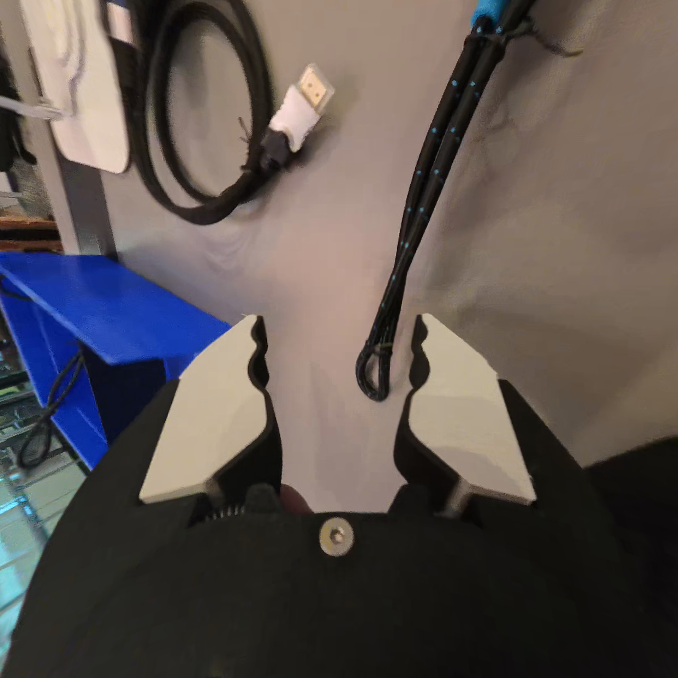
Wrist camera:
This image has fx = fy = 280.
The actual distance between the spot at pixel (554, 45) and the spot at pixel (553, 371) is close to 12.8 cm.
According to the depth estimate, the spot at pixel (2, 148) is 108.5 cm from the camera.
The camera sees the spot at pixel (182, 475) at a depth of 6.2 cm.
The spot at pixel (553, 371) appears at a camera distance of 13.6 cm.
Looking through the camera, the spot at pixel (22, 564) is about 366.5 cm away.
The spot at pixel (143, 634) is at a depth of 3.9 cm.
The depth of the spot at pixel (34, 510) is 370.4 cm.
